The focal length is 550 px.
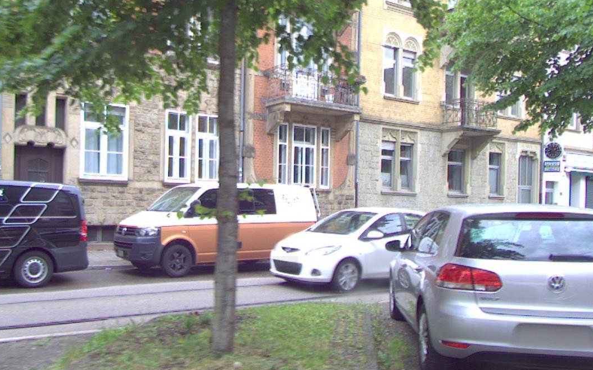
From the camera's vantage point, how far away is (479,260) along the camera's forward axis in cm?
447

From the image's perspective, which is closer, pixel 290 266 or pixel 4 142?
pixel 290 266

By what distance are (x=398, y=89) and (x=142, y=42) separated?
1902 centimetres

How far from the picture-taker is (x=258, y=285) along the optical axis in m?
9.55

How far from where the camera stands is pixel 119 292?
8.28 metres

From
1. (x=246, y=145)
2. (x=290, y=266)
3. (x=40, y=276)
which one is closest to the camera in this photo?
(x=40, y=276)

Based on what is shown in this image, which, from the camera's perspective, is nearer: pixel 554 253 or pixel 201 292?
pixel 554 253

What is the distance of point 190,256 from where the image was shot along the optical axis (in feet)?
37.0

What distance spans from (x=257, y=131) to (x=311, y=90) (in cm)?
259

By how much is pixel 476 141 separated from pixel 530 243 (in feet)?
67.7

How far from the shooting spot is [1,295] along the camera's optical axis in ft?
25.2

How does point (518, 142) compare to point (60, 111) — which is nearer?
point (60, 111)

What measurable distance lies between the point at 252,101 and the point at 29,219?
960 centimetres

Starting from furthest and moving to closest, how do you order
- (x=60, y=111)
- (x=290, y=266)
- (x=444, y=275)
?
(x=60, y=111)
(x=290, y=266)
(x=444, y=275)

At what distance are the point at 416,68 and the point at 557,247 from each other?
84.1 inches

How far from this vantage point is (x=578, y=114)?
1045cm

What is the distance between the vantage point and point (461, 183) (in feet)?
79.8

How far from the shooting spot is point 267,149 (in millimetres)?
17715

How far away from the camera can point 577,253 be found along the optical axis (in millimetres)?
4477

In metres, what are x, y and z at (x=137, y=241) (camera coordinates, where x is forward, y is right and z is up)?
(10.59, -3.15, -1.09)

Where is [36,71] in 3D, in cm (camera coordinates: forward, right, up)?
(356, -177, 75)

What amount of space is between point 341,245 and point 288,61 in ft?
19.0

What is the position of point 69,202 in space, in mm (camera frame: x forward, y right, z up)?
(9508, -4115, -305)
